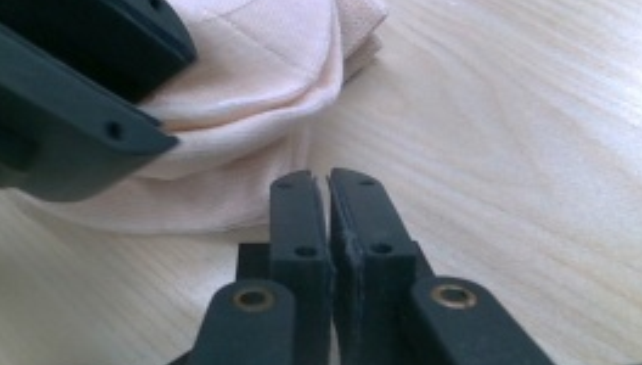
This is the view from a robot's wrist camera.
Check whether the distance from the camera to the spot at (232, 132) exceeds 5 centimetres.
Yes
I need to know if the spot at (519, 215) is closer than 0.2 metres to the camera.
Yes
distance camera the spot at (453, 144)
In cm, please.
Roughly 14.0 centimetres.
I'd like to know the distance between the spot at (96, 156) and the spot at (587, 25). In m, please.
~0.151 metres
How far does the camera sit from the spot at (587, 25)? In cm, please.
That's 16.5 centimetres.
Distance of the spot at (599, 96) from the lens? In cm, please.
Approximately 15.2 centimetres.
